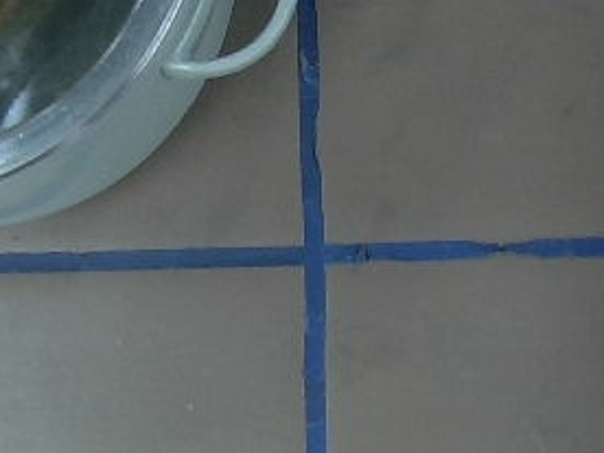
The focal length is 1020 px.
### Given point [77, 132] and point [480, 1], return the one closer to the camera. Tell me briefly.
That would be point [77, 132].

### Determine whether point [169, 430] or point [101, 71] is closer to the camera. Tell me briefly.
It's point [101, 71].

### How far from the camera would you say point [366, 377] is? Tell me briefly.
50.5 centimetres from the camera.

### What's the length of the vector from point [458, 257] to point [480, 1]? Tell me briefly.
Looks like 12.4 centimetres.

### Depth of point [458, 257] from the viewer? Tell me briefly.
50.8 centimetres, roughly.

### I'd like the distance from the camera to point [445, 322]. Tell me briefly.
Estimated at 50.7 centimetres.

